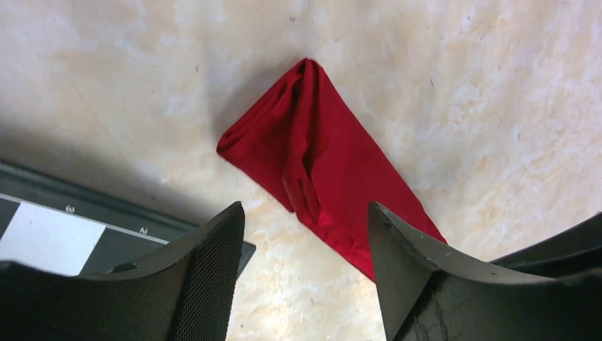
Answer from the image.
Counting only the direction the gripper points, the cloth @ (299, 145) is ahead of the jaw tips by 6.2 centimeters.
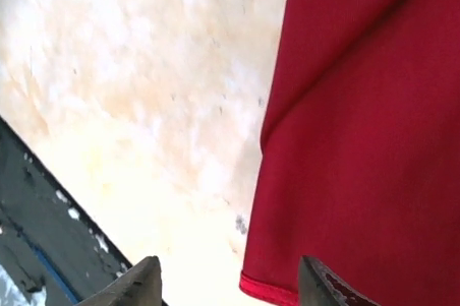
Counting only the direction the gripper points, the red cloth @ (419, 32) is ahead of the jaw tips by 5.1 centimeters.
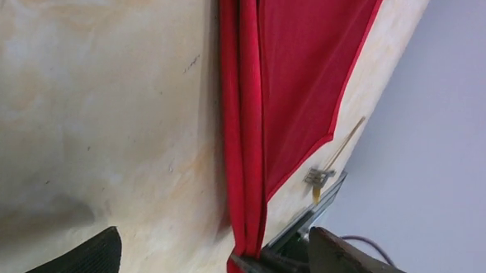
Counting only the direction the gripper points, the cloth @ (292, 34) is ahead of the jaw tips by 12.2 centimeters.
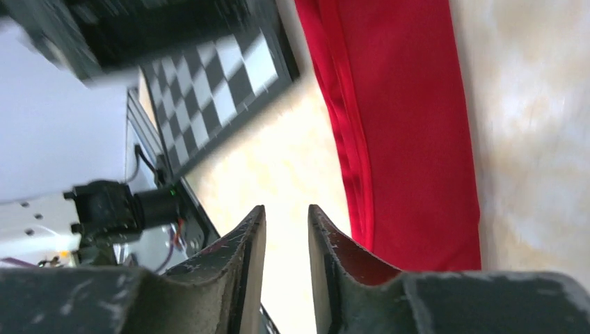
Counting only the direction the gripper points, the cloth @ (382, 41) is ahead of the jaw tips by 9.0 centimeters.
